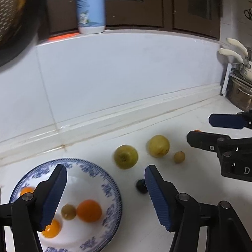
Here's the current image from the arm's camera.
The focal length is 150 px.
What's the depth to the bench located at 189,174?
around 0.291 metres
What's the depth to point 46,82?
around 0.263 metres
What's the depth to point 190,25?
around 0.425 metres
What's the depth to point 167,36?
around 0.339 metres
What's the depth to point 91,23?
around 0.249 metres
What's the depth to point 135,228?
around 0.204 metres
